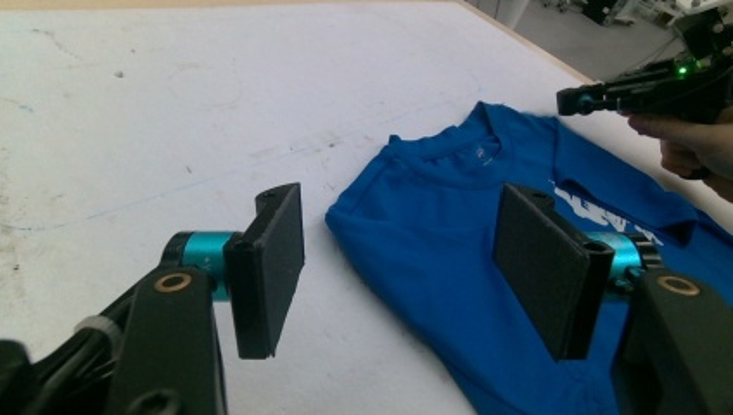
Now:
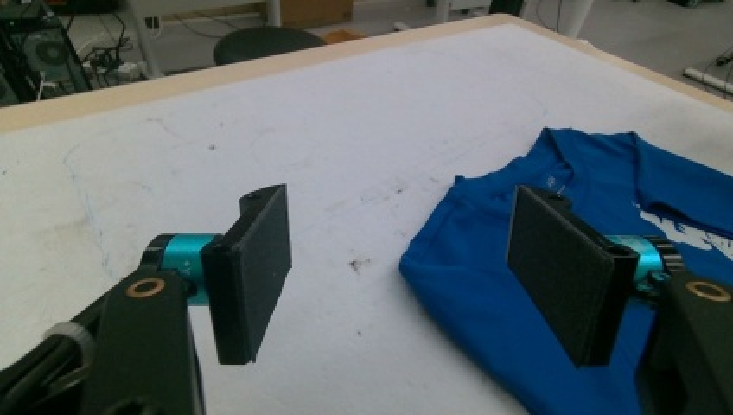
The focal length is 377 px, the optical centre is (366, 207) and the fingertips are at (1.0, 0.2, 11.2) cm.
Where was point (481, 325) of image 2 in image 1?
[405, 279]
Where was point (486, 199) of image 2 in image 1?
[419, 161]
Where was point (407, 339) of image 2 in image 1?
[328, 291]
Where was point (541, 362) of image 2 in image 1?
[459, 316]
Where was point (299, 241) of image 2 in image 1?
[217, 184]
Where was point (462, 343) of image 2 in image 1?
[384, 295]
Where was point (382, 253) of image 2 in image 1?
[309, 204]
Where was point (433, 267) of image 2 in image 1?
[361, 221]
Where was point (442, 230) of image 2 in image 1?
[373, 186]
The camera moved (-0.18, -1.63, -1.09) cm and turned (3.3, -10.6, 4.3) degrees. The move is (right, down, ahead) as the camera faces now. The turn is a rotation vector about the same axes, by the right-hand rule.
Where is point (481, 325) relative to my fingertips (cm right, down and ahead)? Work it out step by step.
Match in image 1: (405, 279)
Lens distortion: small
Without the rotation = (405, 279) rotated by (-3.3, 10.6, -4.3) degrees = (485, 299)
Shift in y = 299 - 325 = -26 px
Pixels from centre = 299 - 207 = 92 px
Depth = (focal length * move down - pixels from centre * move ahead) / shift = (377 * (-1.63) - 92 * (-1.09)) / (-26) = (-614.51 - (-100.28)) / (-26) = -514.23 / (-26) = 19.8 cm
Right of the camera = (x - centre x) * depth / focal length = (481 - 366) * 19.8 / 377 = 6.0 cm
Down from the camera = (y - centre y) * depth / focal length = (325 - 207) * 19.8 / 377 = 6.2 cm
Offset = (right, down, depth) - fingertips = (6.0, 6.2, 19.8) - (1.0, 0.2, 11.2) = (5.0, 6.0, 8.6) cm
Between the fingers? no
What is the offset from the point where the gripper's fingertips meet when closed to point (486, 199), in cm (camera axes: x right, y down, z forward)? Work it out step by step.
Match in image 1: (419, 161)
Lens distortion: small
Without the rotation = (419, 161) rotated by (-3.3, 10.6, -4.3) degrees = (489, 175)
Shift in y = 175 - 199 = -24 px
Pixels from centre = 175 - 207 = -32 px
Depth = (focal length * move down - pixels from centre * move ahead) / shift = (377 * (-1.63) - (-32) * (-1.09)) / (-24) = (-614.51 - 34.88) / (-24) = -649.39 / (-24) = 27.1 cm
Right of the camera = (x - centre x) * depth / focal length = (486 - 366) * 27.1 / 377 = 8.6 cm
Down from the camera = (y - centre y) * depth / focal length = (199 - 207) * 27.1 / 377 = -0.6 cm
Offset = (right, down, depth) - fingertips = (8.6, -0.6, 27.1) - (1.0, 0.2, 11.2) = (7.6, -0.8, 15.9) cm
Between the fingers? no
